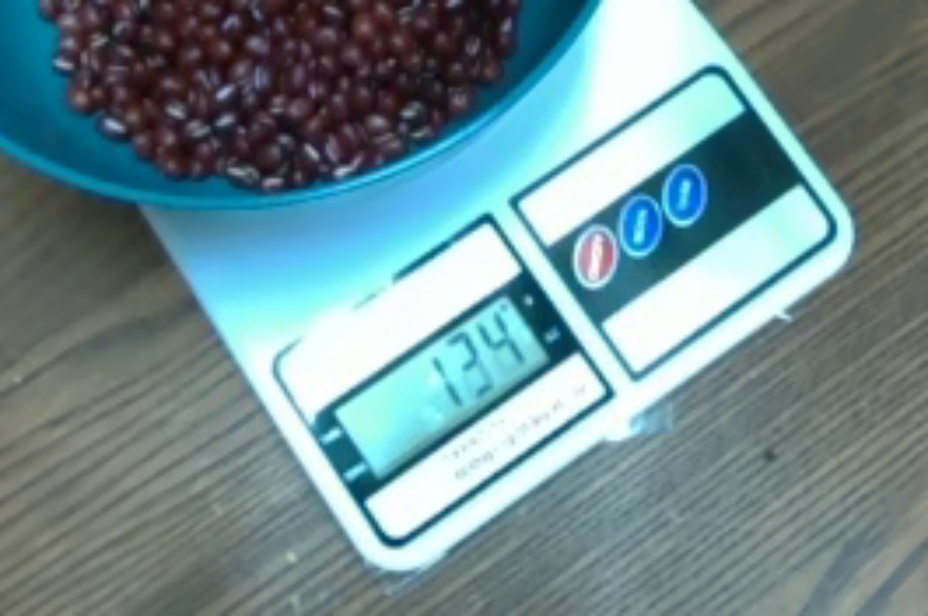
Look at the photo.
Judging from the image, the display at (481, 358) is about 5 cm long.
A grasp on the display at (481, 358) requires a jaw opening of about 2 cm.
